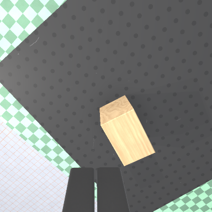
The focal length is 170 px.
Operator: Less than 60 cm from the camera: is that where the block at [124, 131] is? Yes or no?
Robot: yes
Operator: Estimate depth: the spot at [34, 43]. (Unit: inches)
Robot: 10.6 in
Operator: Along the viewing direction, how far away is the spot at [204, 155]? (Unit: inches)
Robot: 13.8 in
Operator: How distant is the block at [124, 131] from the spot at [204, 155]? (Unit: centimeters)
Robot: 20.5 cm
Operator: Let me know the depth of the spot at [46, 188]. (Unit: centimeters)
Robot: 150.2 cm
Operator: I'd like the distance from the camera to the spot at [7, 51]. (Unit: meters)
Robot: 0.271 m
